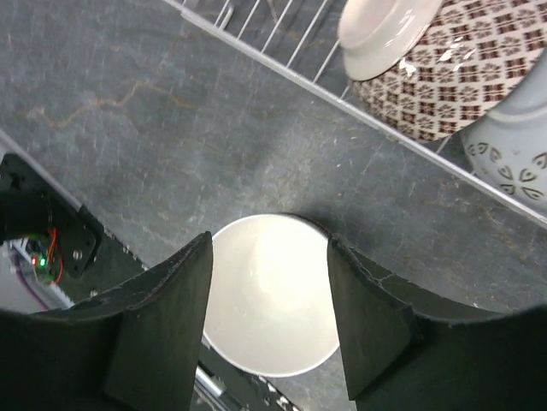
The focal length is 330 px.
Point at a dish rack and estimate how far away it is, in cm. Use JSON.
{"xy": [257, 27], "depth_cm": 31.7}
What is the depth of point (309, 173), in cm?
30.9
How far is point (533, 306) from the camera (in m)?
0.252
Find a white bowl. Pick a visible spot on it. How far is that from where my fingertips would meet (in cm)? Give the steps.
Where the fingertips would meet: pixel (269, 244), depth ≈ 14.9 cm
White bowl: pixel (270, 323), depth ≈ 27.4 cm
Ahead = object depth − fingertip depth = 27.4 − 14.9 = 12.5 cm
Right of the fingertips ≈ -0.1 cm
Down from the fingertips ≈ 7.9 cm
Total distance = √(ahead² + right² + down²) = √(12.5² + (-0.1)² + 7.9²) = 14.8 cm
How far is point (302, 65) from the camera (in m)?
0.304
